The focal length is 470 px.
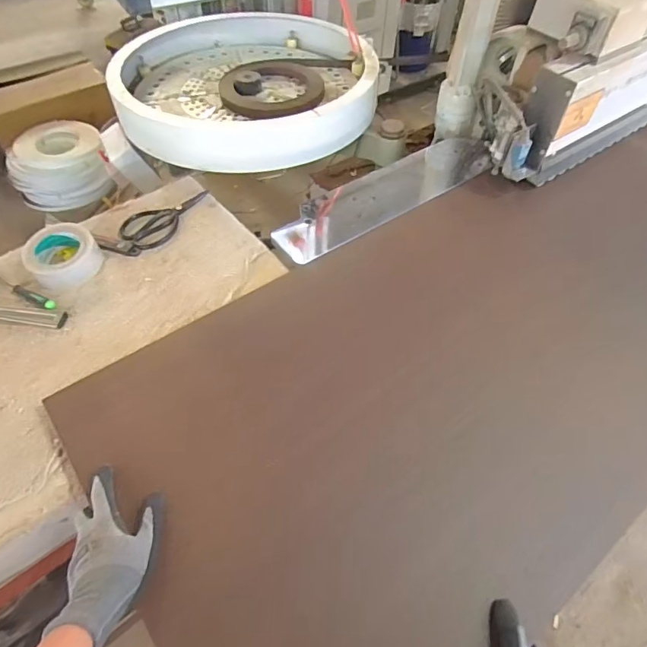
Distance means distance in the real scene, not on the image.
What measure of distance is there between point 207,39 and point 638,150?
3.925ft

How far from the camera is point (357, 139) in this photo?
3.890 feet

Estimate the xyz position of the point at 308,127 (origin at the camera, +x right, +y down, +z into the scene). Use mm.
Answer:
(-34, -437, 1050)

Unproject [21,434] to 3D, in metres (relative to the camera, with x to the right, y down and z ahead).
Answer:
(-0.418, 0.154, 0.665)

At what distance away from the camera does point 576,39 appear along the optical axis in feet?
2.563

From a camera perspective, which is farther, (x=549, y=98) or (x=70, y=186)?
(x=70, y=186)

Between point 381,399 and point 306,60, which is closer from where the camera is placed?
point 381,399

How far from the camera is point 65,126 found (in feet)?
7.471

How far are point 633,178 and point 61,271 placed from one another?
1.178 metres

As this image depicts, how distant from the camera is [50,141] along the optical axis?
2261 mm

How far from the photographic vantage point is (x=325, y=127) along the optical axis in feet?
3.465

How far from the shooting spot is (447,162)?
1173 millimetres

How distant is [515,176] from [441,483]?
0.620 meters

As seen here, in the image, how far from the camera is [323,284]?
780 mm

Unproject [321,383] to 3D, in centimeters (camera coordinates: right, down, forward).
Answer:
(-0.3, 8.6, 67.9)

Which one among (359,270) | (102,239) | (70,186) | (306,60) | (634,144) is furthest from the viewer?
(70,186)

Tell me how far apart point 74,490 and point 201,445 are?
0.556 ft

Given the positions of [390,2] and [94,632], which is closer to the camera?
[94,632]

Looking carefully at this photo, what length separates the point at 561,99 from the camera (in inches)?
32.47

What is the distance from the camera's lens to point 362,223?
0.905 metres

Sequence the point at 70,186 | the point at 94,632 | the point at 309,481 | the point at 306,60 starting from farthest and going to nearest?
the point at 70,186, the point at 306,60, the point at 309,481, the point at 94,632

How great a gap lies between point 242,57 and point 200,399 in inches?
43.97

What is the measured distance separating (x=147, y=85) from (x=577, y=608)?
1.931m
